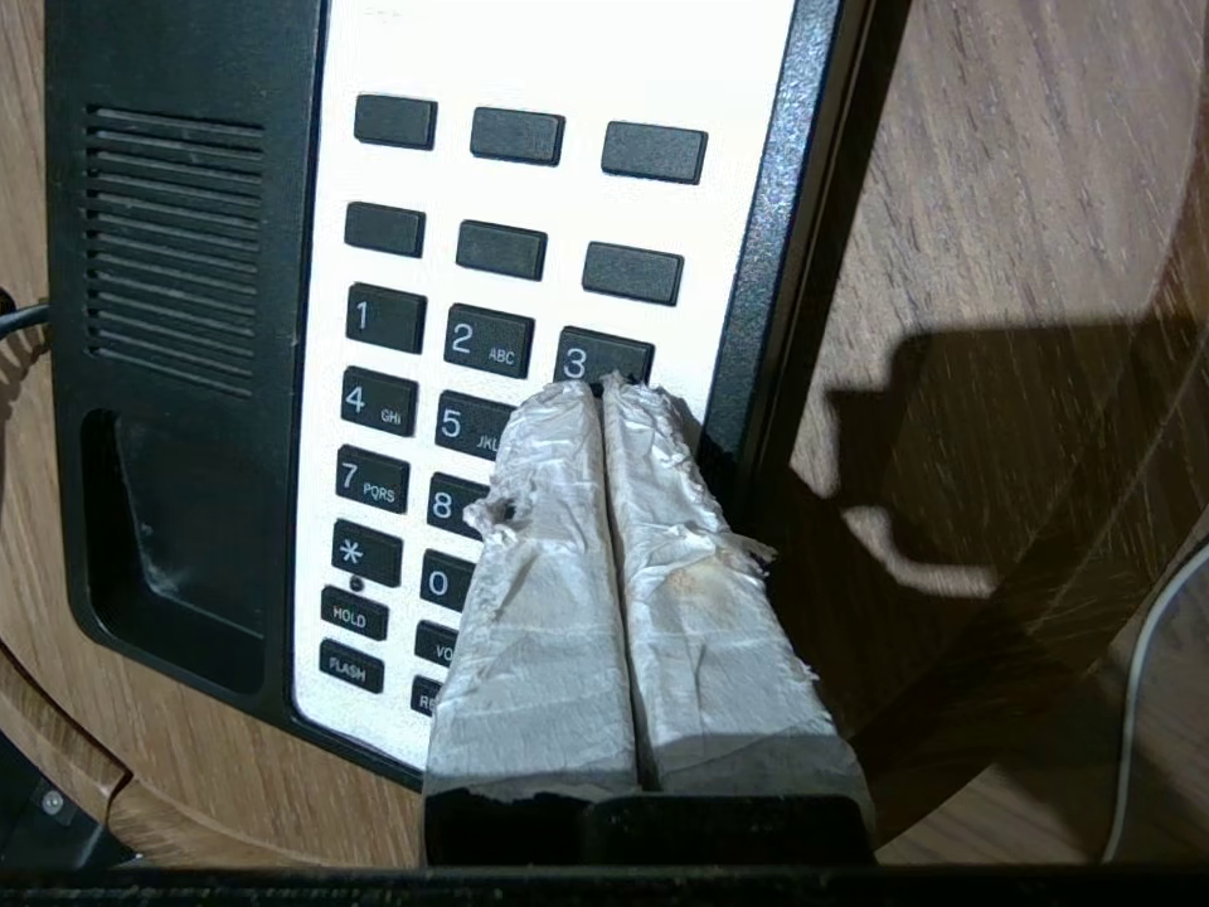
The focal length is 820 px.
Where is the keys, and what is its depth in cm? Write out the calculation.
Position in the image: (472, 340)
Edges: (482, 370), (494, 311)
Size in the image = √((494 − 482)² + (370 − 311)²) = 60 px
True size ≈ 1.0 cm
Depth = focal length × true size / size in the image = 820 × 1.0 / 60 = 13.7 cm
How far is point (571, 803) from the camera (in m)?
0.068
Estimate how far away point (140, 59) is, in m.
0.153
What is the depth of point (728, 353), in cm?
12.2
